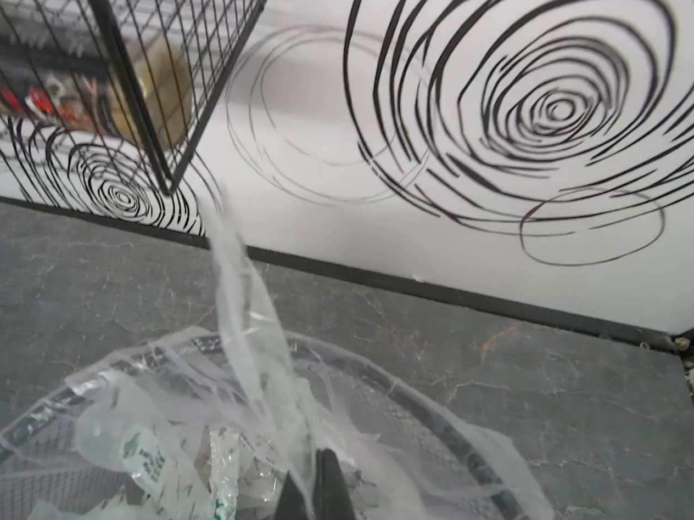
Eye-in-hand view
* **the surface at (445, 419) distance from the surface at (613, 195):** 31 cm
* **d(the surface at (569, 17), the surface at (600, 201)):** 17 cm
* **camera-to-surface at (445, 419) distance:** 15 cm
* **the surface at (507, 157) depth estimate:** 35 cm
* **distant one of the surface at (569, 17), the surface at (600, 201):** The surface at (600, 201)
